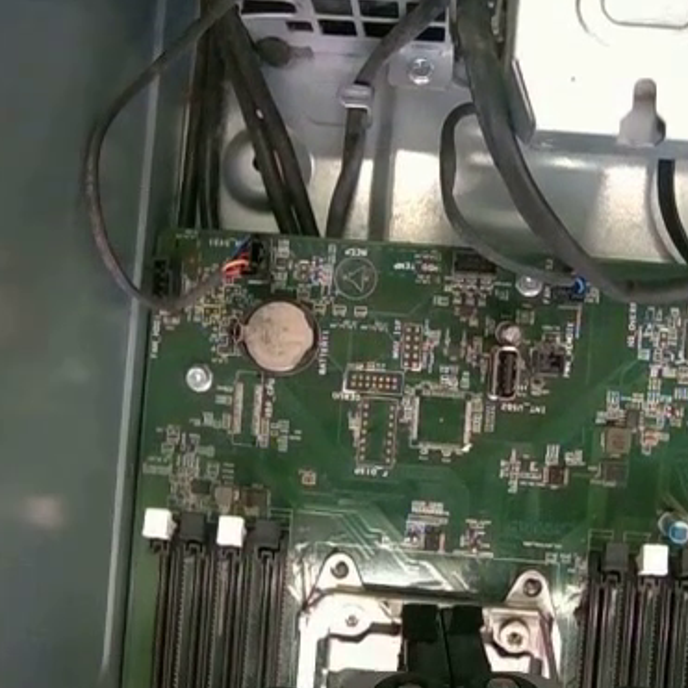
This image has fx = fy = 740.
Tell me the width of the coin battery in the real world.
2.0 centimetres

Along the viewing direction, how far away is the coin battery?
21.1 centimetres

